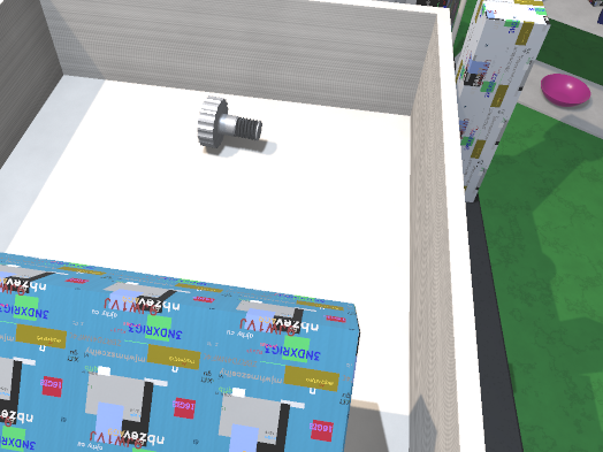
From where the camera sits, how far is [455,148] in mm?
388

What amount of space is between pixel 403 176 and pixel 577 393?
3.253 ft

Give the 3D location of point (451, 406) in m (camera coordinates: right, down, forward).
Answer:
(0.074, 0.090, 0.285)

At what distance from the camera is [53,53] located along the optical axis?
57.5 cm

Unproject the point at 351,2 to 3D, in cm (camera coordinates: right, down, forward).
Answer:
(4.5, -20.1, 50.3)

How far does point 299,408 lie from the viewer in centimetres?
24.0

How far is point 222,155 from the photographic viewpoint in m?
0.537

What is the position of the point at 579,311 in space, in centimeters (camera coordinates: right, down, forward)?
(68.0, 20.8, 140.9)

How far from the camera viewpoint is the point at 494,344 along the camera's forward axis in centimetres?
43.1

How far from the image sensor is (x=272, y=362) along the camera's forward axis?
0.239 metres

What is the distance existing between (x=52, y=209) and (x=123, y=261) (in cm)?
9.0

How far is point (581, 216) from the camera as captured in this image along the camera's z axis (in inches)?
63.20

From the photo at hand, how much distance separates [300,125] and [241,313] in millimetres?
361

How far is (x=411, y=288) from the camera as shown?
446mm

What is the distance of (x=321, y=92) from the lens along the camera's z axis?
579 millimetres
